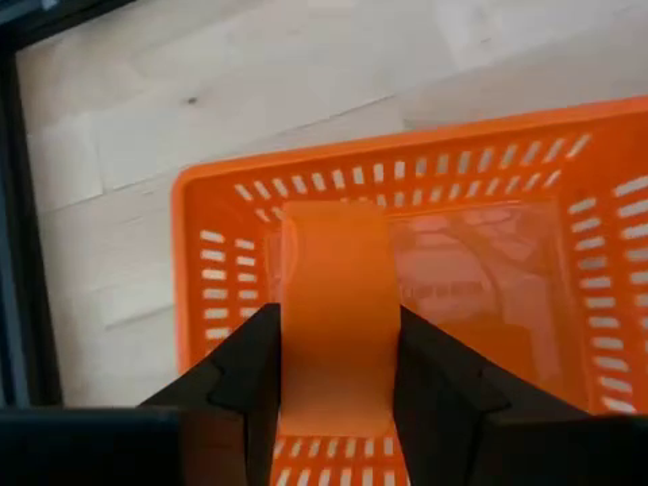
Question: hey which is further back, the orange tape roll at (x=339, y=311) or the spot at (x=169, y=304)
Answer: The spot at (x=169, y=304)

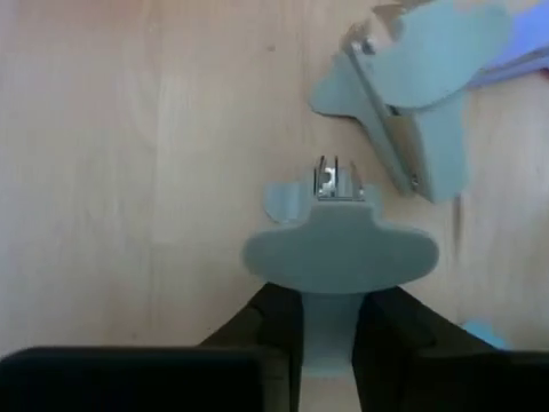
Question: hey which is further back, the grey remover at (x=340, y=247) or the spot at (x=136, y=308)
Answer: The spot at (x=136, y=308)

